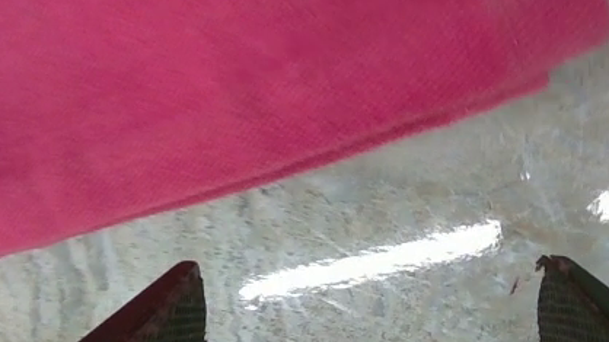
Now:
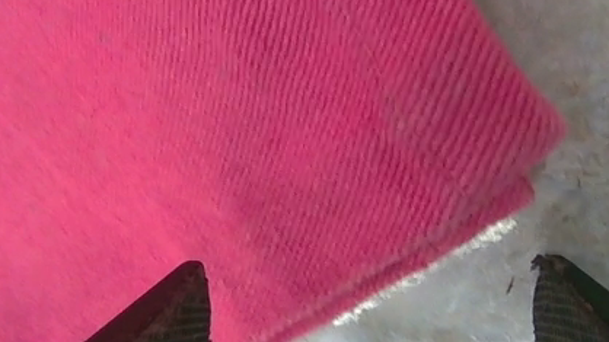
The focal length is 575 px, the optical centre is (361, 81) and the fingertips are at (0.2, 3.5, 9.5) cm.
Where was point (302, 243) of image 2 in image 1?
[349, 88]
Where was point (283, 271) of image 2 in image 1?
[320, 110]
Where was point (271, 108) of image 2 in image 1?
out of view
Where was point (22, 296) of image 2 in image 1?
out of view
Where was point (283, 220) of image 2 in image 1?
[336, 66]
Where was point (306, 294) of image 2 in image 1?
[339, 132]
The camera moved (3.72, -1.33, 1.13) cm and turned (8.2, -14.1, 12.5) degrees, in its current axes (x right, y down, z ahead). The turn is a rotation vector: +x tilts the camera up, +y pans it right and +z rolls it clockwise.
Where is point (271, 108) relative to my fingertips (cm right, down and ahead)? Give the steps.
Same point in image 1: out of view, so can't triangulate
Estimated depth ≈ 10.4 cm
Right of the camera = (x - centre x) × depth / focal length = (271 - 361) × 10.4 / 575 = -1.6 cm
Down from the camera = (y - centre y) × depth / focal length = (108 - 81) × 10.4 / 575 = 0.5 cm
From the fingertips = (right, down, depth) - fingertips = (-1.6, 0.5, 10.4) - (0.2, 3.5, 9.5) = (-1.8, -3.0, 0.9) cm
Is that point where the fingertips would close? no
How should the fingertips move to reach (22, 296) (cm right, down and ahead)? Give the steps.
Same point in image 1: out of view, so can't triangulate
Estimated depth ≈ 15.9 cm
Right of the camera = (x - centre x) × depth / focal length = (22 - 361) × 15.9 / 575 = -9.4 cm
Down from the camera = (y - centre y) × depth / focal length = (296 - 81) × 15.9 / 575 = 5.9 cm
From the fingertips = (right, down, depth) - fingertips = (-9.4, 5.9, 15.9) - (0.2, 3.5, 9.5) = (-9.6, 2.4, 6.4) cm
Is that point where the fingertips would close? no
